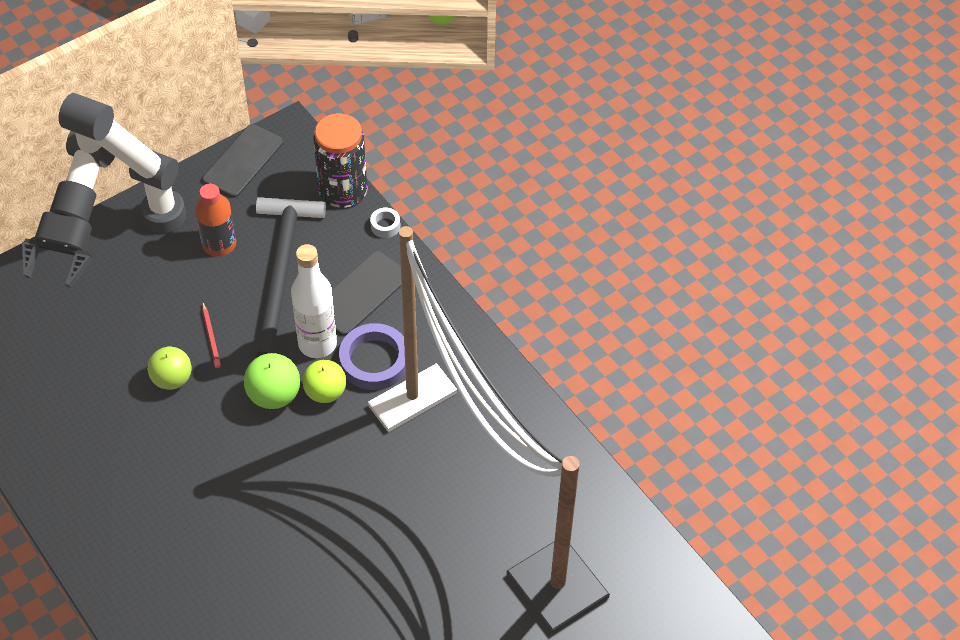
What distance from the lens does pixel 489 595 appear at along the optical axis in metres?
2.418

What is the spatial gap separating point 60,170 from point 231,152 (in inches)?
14.81

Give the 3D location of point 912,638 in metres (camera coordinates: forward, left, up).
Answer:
(3.091, -0.780, -0.574)

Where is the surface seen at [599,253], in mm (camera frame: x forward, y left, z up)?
(3576, -249, 139)

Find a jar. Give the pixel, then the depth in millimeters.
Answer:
[340, 160], 2704 millimeters

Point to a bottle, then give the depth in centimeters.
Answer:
(313, 306), 252.8 centimeters

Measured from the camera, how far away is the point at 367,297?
269.8 cm

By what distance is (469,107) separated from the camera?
3.802m

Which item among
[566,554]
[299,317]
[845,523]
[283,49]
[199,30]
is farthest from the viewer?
[283,49]

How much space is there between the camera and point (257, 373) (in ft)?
8.324

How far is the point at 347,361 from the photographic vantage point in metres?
2.610

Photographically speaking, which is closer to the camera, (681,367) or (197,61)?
(197,61)

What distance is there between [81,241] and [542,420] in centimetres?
73.0

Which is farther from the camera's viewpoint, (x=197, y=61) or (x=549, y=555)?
(x=197, y=61)

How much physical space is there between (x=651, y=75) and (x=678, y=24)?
17.4 centimetres

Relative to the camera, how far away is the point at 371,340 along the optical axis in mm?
2661

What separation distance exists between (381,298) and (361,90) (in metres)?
1.232

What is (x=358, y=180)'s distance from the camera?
276.5cm

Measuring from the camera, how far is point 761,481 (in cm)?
327.1
